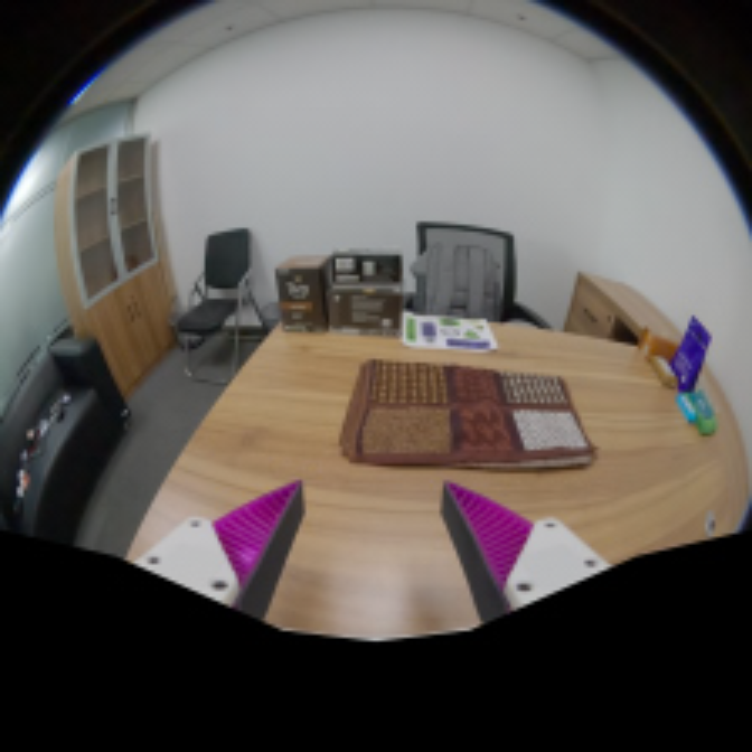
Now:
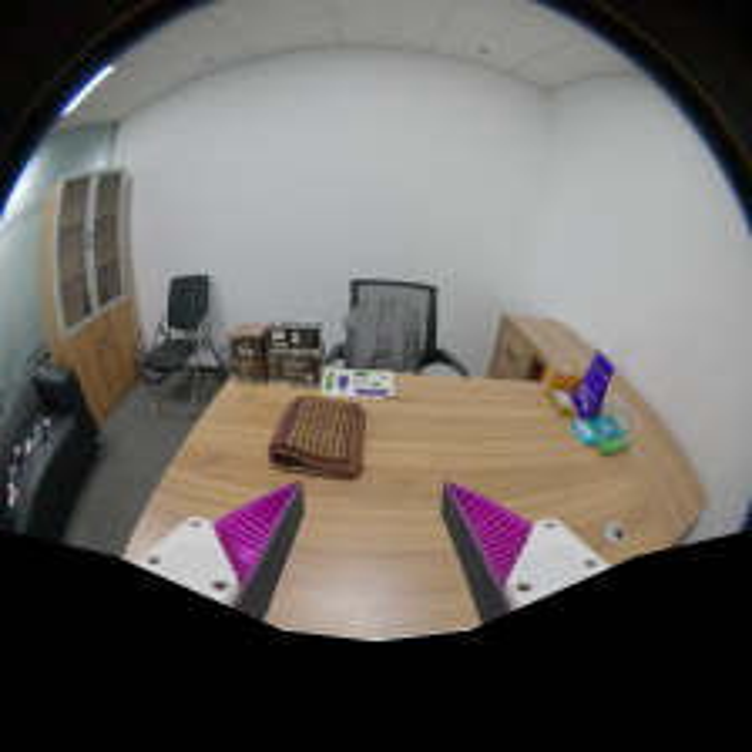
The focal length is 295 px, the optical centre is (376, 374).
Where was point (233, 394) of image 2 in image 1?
[279, 347]
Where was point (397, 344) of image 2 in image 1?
[476, 294]
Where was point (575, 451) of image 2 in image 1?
[682, 429]
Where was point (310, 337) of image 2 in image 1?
[389, 267]
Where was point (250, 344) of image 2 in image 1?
[304, 279]
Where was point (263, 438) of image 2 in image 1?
[325, 406]
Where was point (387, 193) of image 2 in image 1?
[446, 138]
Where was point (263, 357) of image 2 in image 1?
[323, 296]
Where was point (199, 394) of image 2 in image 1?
[240, 357]
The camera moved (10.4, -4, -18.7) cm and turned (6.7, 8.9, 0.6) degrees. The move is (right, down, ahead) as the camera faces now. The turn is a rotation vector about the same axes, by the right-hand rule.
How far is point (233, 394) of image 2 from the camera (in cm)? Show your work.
Same point in image 1: (279, 347)
Lens distortion: too large to triangulate
Depth by eye: about 71.5 cm
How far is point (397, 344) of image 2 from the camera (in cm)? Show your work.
Same point in image 1: (476, 294)
Lens distortion: too large to triangulate
Depth by eye: about 121.2 cm
